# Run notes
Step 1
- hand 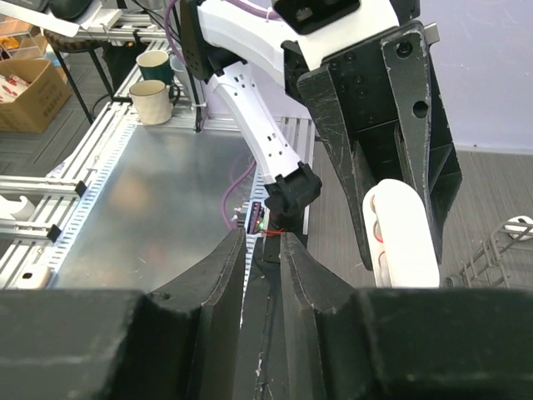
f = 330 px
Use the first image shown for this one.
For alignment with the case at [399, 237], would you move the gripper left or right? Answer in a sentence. I'd say right.
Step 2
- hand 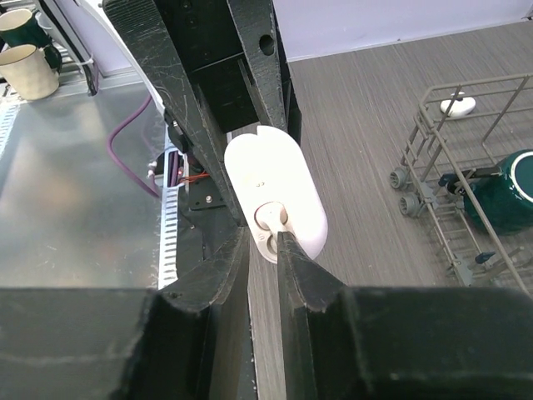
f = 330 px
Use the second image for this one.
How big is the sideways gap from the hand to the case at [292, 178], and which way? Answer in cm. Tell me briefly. Best guess: 1.3 centimetres right.
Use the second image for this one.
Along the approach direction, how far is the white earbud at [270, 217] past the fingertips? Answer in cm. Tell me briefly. 1.0 centimetres along the approach axis.
